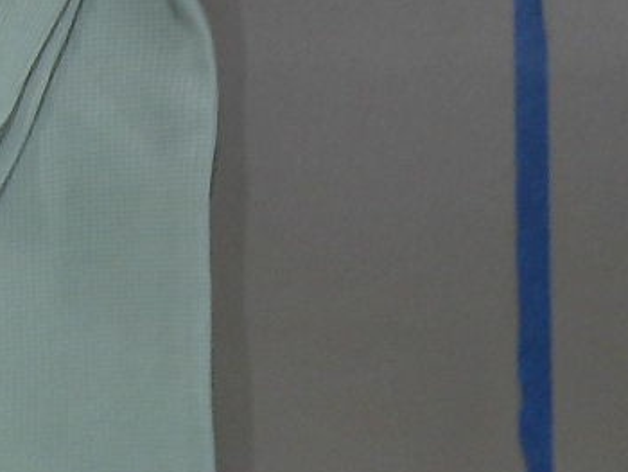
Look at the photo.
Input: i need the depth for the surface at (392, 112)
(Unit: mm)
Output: 253 millimeters
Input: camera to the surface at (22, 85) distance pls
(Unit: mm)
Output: 269 millimeters
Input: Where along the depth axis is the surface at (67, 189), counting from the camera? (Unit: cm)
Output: 26.8 centimeters
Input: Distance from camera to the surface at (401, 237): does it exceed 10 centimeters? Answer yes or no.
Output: yes
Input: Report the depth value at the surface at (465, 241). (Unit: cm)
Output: 25.1 centimeters
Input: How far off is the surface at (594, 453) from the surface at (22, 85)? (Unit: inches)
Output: 8.3 inches
